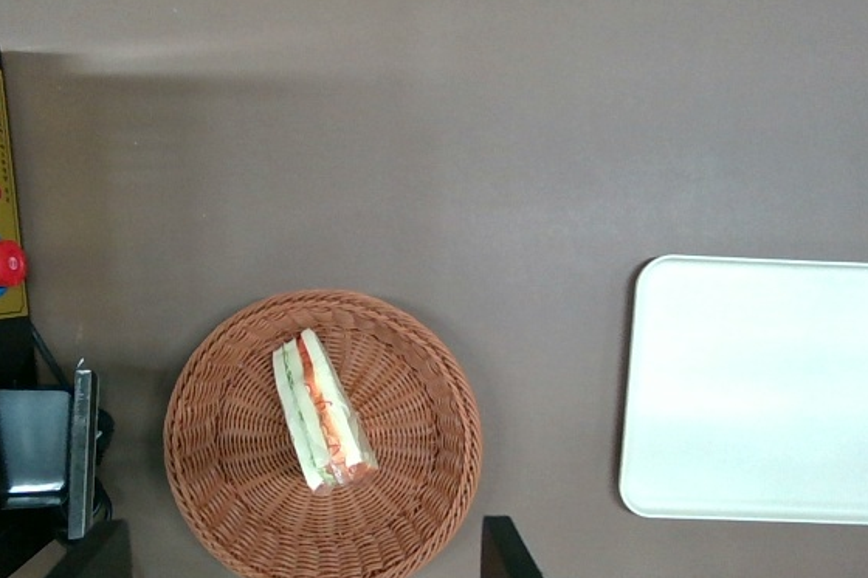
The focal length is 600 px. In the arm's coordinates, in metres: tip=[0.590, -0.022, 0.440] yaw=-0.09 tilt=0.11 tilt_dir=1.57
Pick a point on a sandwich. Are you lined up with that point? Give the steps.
Sandwich: pixel (320, 411)
Spot straight below the gripper: (375, 354)
Error right in the picture: about -0.046 m
Error up in the picture: about -0.040 m
Picture right, in the arm's axes = (cos(yaw), sin(yaw)) = (cos(-0.09), sin(-0.09)) = (0.996, -0.090)
Picture up, in the arm's axes = (-sin(yaw), cos(yaw)) = (0.090, 0.996)
Move = error right * picture right + error up * picture up = -0.046 * (0.996, -0.090) + (-0.040) * (0.090, 0.996) = (-0.049, -0.036) m
Target = tip + move = (0.590, -0.022) + (-0.049, -0.036) = (0.541, -0.058) m
Distance to move = sqrt((-0.049)^2 + (-0.036)^2) = 0.061 m
Lined up (within 0.02 m)? 0.061 >= 0.02, so no
